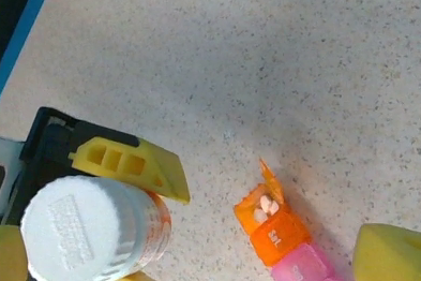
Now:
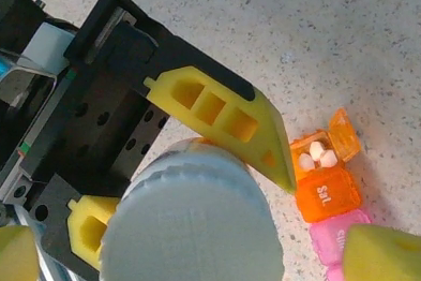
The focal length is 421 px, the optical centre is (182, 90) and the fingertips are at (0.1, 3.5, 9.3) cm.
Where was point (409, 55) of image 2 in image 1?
[315, 106]
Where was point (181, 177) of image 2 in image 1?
[60, 181]
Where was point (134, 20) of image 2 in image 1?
[64, 122]
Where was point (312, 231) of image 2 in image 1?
[274, 274]
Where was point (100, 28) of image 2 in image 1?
[40, 134]
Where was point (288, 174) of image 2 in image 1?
[174, 187]
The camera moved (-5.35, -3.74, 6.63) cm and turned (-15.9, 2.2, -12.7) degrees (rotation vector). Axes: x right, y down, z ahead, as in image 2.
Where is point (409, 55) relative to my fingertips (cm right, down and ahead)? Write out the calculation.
Match in image 1: (315, 106)
Lens distortion: small
Without the rotation = (315, 106) rotated by (15.9, -2.2, 12.7) degrees = (306, 16)
Disparity in x = 306 - 409 = -103 px
Pixels from centre = 306 - 182 = 124 px
Depth = (focal length * move right - pixels from centre * move ahead) / disparity = (421 * (-5.35) - 124 * 6.63) / (-103) = (-2252.35 - 822.12) / (-103) = -3074.47 / (-103) = 29.8 cm
Right of the camera = (x - centre x) * depth / focal length = (409 - 182) * 29.8 / 421 = 16.1 cm
Down from the camera = (y - centre y) * depth / focal length = (55 - 90) * 29.8 / 421 = -2.5 cm
Offset = (right, down, depth) - fingertips = (16.1, -2.5, 29.8) - (0.1, 3.5, 9.3) = (16.0, -6.0, 20.5) cm
Between the fingers? no
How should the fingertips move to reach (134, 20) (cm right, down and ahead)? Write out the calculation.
Match in image 1: (64, 122)
Lens distortion: small
Without the rotation = (64, 122) rotated by (15.9, -2.2, 12.7) degrees = (52, -25)
Disparity in x = 52 - 134 = -82 px
Pixels from centre = 52 - 182 = -130 px
Depth = (focal length * move right - pixels from centre * move ahead) / disparity = (421 * (-5.35) - (-130) * 6.63) / (-82) = (-2252.35 - (-861.9)) / (-82) = -1390.45 / (-82) = 17.0 cm
Right of the camera = (x - centre x) * depth / focal length = (134 - 182) * 17.0 / 421 = -1.9 cm
Down from the camera = (y - centre y) * depth / focal length = (20 - 90) * 17.0 / 421 = -2.8 cm
Offset = (right, down, depth) - fingertips = (-1.9, -2.8, 17.0) - (0.1, 3.5, 9.3) = (-2.0, -6.3, 7.7) cm
Between the fingers? no
